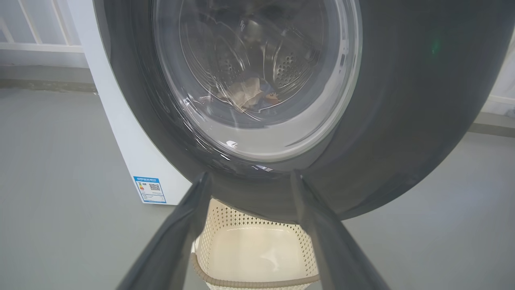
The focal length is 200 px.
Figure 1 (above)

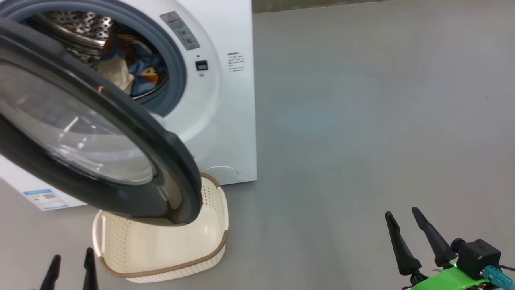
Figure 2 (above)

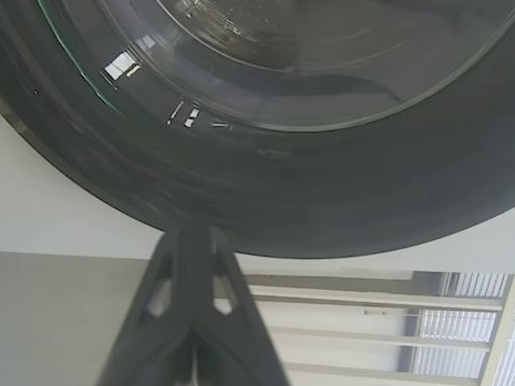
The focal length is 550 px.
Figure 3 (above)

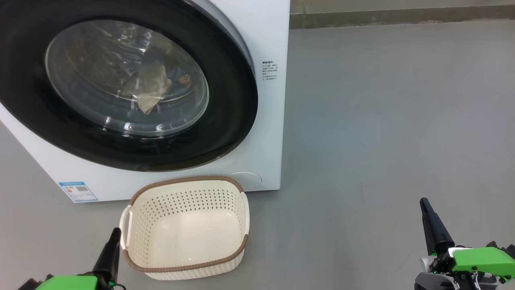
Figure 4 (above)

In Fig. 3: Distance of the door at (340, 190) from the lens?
Its depth is about 38.9 cm.
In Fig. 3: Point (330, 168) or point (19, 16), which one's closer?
Point (19, 16) sits closer.
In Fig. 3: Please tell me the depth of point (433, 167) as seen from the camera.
It's about 37.0 cm away.
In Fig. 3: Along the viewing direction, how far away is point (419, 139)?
36.9 cm.
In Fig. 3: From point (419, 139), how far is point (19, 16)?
My estimate is 27.3 cm.
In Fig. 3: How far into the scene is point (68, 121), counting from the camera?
36.2 cm, roughly.
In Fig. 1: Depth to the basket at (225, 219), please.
The basket at (225, 219) sits about 52.5 cm away.
